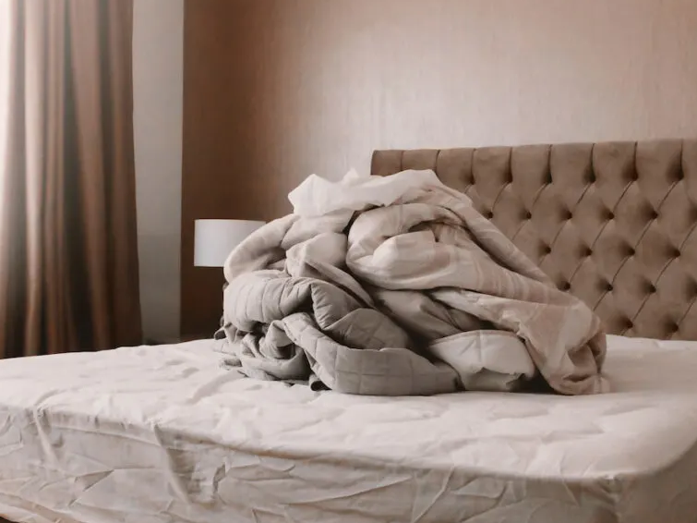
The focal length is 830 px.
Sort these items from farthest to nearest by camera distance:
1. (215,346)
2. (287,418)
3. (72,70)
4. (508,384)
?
1. (72,70)
2. (215,346)
3. (508,384)
4. (287,418)

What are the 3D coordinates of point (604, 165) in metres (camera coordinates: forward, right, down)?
(2.71, 0.84, -0.31)

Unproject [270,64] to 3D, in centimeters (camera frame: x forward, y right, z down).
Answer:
(369, -34, -87)

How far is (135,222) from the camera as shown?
3.42 meters

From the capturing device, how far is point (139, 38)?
3.56 metres

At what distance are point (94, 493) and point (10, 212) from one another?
1907mm

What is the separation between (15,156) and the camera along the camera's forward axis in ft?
9.85

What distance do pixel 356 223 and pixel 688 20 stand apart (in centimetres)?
156

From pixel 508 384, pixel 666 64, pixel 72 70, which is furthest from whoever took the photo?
pixel 72 70

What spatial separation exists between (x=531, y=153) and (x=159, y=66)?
171 centimetres

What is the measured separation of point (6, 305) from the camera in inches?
116

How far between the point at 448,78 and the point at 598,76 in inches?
23.0

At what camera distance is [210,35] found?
3.77m

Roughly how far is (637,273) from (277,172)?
1.68 meters

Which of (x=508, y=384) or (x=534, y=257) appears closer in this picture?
(x=508, y=384)

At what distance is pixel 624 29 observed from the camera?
2.78 meters

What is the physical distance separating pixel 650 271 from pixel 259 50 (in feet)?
6.55

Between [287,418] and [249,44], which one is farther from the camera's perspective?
[249,44]

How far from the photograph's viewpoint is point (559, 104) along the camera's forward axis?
291cm

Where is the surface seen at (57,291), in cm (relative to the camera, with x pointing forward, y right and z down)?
(309, -107, 11)

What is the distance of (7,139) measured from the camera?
2.97 metres

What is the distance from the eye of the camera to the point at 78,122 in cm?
320

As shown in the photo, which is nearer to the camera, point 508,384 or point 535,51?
point 508,384
